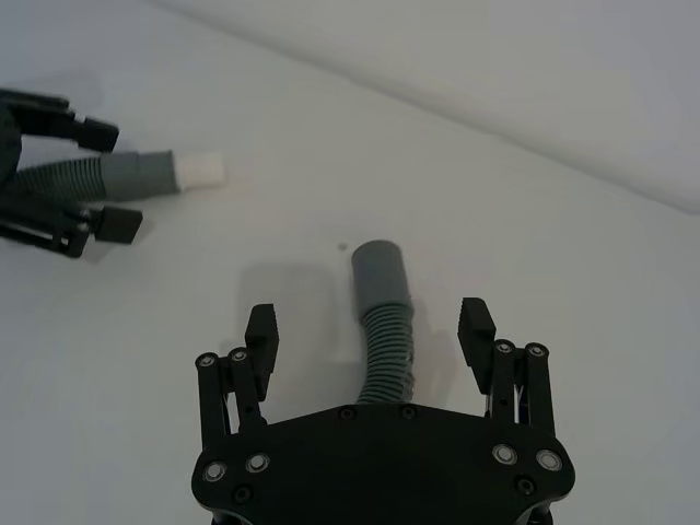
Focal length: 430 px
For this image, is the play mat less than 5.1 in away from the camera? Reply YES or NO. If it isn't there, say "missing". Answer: missing
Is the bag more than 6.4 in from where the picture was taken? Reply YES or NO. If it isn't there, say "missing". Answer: missing
Could you estimate how far point (174, 428) is from the camera? Answer: 7.7 in
Looking at this photo, what's the depth of the plain open cuff? If it isn't there, say "missing". Answer: 8.2 in
Point (643, 127) is how far from the camera? Answer: 11.8 in
